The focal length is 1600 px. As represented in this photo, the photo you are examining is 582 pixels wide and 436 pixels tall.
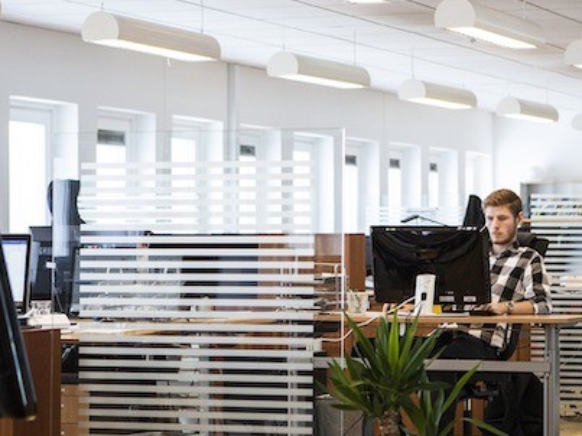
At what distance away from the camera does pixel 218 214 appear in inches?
203

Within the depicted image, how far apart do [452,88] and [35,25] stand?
3347mm

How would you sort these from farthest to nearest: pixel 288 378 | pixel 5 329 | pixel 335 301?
1. pixel 335 301
2. pixel 288 378
3. pixel 5 329

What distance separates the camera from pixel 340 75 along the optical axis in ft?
35.4

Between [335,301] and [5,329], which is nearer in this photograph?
[5,329]

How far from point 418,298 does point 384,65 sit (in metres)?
6.32

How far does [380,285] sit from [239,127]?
5883 mm

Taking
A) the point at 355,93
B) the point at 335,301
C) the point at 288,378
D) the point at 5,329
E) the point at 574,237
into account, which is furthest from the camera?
the point at 355,93

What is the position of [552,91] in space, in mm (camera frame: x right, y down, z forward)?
(2554, -1239, 15483)

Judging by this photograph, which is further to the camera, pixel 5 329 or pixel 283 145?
pixel 283 145

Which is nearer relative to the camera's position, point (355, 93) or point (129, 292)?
point (129, 292)

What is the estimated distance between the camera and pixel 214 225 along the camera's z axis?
5.17 metres

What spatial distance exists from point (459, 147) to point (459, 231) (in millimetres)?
10150

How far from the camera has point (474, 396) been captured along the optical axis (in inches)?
306

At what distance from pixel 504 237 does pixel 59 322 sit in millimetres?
2442

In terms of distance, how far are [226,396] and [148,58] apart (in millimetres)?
7771

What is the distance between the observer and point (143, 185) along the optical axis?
5253mm

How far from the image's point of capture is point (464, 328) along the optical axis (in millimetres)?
7836

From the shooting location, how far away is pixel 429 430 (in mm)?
4547

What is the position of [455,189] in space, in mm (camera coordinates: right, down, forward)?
(1813, -311, 17535)

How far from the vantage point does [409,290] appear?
25.0 feet

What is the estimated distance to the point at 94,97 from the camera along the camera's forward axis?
12.1 m

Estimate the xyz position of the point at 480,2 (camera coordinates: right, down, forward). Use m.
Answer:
(1.17, -1.34, 9.84)
